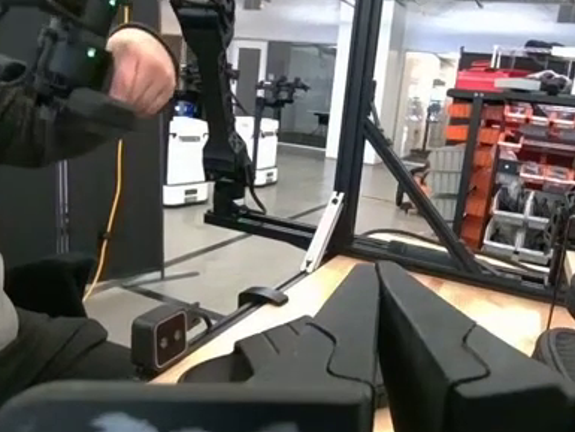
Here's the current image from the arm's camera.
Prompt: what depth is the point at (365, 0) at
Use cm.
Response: It's 70.0 cm away.

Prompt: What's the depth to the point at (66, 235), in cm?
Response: 220.1 cm.

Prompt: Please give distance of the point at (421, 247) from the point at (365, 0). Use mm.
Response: Roughly 399 mm in a straight line.

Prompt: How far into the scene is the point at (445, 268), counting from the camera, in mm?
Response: The point at (445, 268) sits about 721 mm away.

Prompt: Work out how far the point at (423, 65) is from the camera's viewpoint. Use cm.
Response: Roughly 468.4 cm.

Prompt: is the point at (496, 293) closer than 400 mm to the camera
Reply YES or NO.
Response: NO

